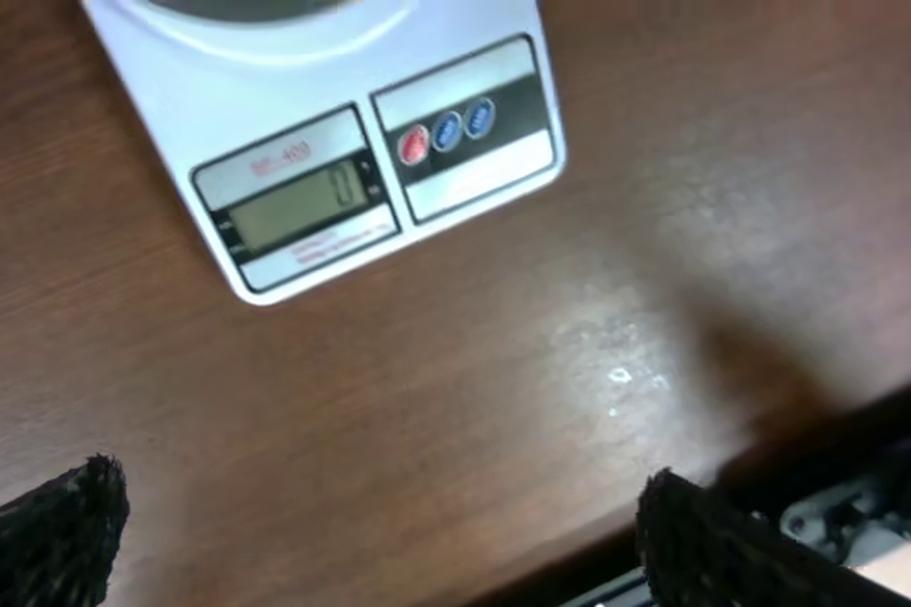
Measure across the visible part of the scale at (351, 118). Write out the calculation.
True size ≈ 16.2 cm
Edges: (159, 152), (566, 152)
Apparent size = 566 - 159 = 407 px
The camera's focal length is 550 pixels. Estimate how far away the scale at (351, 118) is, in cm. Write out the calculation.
Distance = focal length · true size / apparent size = 550 · 16.2 / 407 = 21.9 cm
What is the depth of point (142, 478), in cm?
25.5
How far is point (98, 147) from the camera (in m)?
0.214
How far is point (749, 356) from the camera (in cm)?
30.5
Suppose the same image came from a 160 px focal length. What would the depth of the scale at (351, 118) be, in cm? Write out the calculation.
Distance = focal length · true size / apparent size = 160 · 16.2 / 407 = 6.4 cm
